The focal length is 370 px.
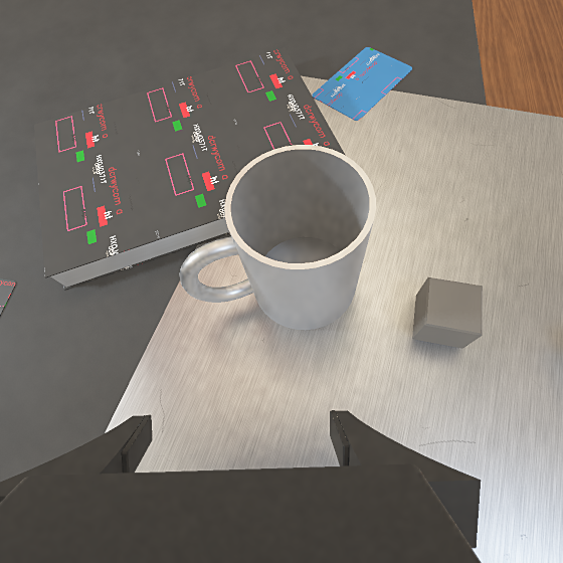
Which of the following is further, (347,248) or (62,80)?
(62,80)

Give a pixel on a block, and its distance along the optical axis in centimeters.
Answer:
(448, 313), 21.4 centimeters

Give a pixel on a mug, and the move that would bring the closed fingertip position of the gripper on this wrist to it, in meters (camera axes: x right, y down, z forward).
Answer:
(293, 227), offset (0.024, -0.097, 0.113)

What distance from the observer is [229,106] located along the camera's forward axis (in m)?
0.312

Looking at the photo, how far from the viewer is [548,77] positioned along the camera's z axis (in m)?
1.277

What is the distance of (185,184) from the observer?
28.1cm

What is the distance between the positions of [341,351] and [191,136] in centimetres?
20.9

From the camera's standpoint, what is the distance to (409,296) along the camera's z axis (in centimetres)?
25.3

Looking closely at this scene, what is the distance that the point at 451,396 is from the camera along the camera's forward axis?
22.4 centimetres

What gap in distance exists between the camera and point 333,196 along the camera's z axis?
220mm

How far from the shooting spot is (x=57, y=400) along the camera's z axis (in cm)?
24.3

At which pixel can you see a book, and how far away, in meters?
(163,164), 0.291 meters

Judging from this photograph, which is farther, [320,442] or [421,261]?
[421,261]

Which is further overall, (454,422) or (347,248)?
(454,422)

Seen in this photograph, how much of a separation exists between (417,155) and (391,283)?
0.392ft

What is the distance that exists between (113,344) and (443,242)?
0.248 metres

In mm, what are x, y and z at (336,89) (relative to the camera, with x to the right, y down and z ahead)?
(51, -178, 341)

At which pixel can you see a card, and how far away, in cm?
(362, 82), 34.2 cm

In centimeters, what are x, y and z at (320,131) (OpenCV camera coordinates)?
(3.1, -12.0, 29.2)

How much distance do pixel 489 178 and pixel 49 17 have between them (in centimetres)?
51.4

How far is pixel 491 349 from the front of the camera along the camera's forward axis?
23.4cm
